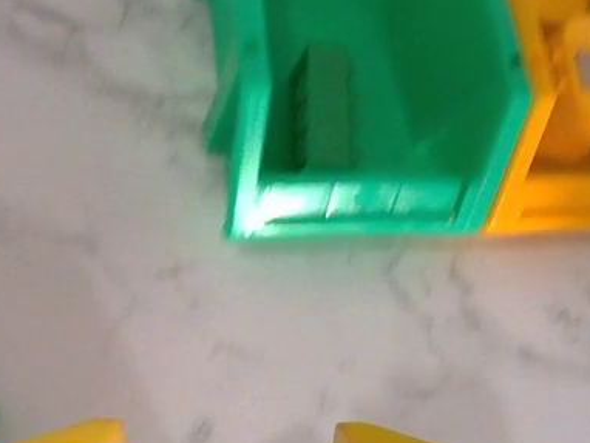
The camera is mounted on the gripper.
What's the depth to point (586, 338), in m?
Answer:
About 0.326 m.
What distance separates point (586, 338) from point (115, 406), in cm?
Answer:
~24.1 cm
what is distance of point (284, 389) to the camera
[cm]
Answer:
It's 26.3 cm away.
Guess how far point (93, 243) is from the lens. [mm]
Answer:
I'd estimate 257 mm.
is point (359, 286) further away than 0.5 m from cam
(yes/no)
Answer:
No
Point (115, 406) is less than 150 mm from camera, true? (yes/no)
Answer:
No
